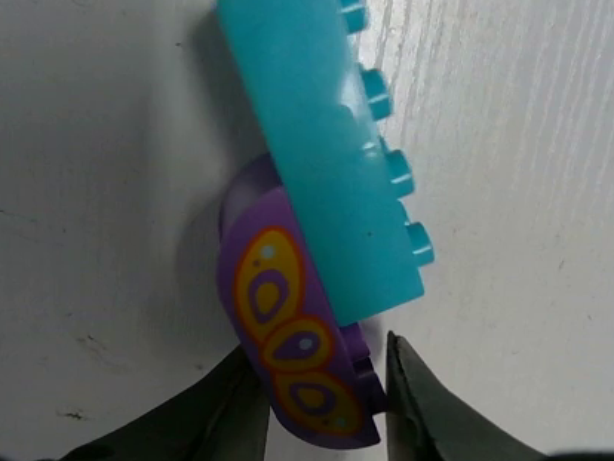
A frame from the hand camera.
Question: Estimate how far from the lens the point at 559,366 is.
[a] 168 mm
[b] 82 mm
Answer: [a]

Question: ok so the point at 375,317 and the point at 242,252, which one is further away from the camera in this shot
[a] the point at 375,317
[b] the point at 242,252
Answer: [a]

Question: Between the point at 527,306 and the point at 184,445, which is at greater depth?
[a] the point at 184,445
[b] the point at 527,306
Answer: [b]

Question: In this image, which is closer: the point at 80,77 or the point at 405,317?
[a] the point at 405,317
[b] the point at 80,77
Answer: [b]

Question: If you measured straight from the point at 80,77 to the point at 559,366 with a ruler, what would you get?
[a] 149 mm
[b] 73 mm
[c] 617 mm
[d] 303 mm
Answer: [a]

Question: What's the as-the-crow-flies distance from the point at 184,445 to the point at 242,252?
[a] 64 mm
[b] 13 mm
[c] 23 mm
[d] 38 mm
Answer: [d]

